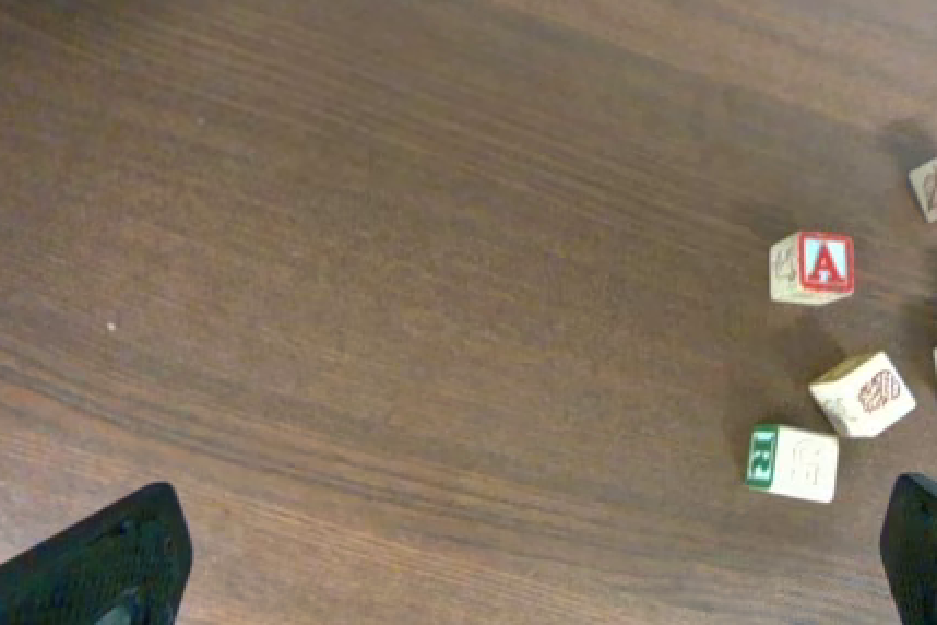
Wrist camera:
the way the block at (793, 455) has to move sideways to be horizontally centred in the shot: left.
To align with the gripper, the cube at (861, 394) must be shifted in the image frame to the left.
